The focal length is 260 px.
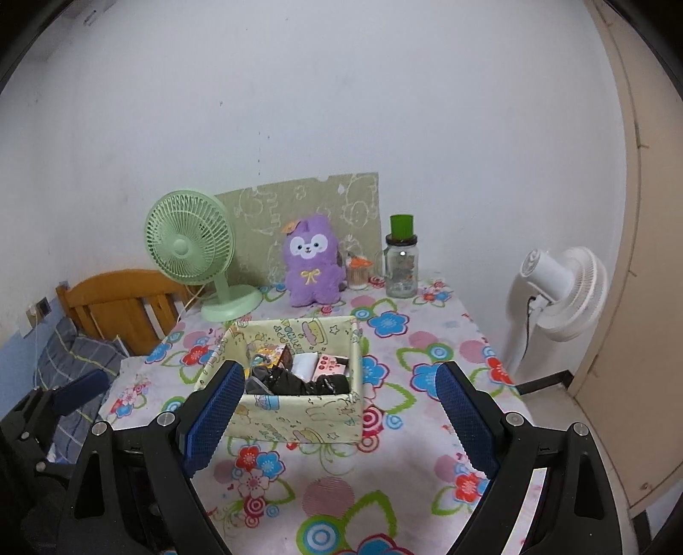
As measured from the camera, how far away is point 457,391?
3.57 inches

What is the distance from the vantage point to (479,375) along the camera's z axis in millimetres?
364

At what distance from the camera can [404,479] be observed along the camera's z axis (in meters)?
0.24

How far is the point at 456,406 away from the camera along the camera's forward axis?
3.53 inches

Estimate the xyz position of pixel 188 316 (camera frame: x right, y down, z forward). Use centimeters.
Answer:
(-41.7, 6.6, 63.7)

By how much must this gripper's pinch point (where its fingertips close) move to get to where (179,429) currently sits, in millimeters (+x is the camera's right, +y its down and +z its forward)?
(-53, 8, -64)

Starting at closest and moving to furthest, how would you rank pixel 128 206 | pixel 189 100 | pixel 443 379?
pixel 443 379, pixel 189 100, pixel 128 206

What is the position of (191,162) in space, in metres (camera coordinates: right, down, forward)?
(-0.421, -0.368, 0.592)

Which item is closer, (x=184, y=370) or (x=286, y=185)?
(x=184, y=370)

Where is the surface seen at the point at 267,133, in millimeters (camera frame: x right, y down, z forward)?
(-186, -409, 569)

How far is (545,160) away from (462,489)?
88.1 centimetres

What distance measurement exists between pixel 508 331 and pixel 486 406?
3.172 ft

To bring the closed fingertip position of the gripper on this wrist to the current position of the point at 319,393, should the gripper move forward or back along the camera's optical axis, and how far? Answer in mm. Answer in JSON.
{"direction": "forward", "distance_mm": 169}

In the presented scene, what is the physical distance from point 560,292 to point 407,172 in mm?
541

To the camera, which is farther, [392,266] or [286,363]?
[392,266]

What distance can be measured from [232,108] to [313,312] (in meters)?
0.58

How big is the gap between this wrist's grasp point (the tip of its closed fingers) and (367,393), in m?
0.27

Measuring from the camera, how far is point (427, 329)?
1.611 feet

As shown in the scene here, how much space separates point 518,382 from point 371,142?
3.939ft

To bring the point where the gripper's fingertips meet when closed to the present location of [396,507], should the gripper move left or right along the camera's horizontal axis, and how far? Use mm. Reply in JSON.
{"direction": "right", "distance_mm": 61}

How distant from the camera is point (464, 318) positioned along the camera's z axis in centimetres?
50.8

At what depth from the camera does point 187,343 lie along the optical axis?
521mm

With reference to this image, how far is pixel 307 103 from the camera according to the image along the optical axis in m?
0.53

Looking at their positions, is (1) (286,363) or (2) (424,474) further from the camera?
(1) (286,363)

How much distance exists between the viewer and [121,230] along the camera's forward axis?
0.67m

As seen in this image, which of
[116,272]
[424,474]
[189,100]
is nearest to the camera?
[424,474]

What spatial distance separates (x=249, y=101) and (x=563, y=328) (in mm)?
1029
